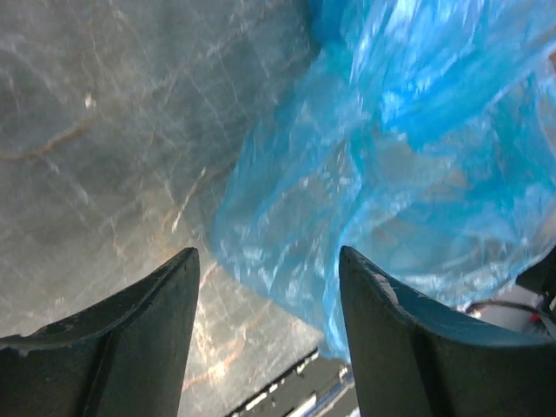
- the trash bag at [354, 188] observed depth (millimeters): 176
- the trash bag at [354, 188] lateral side: right
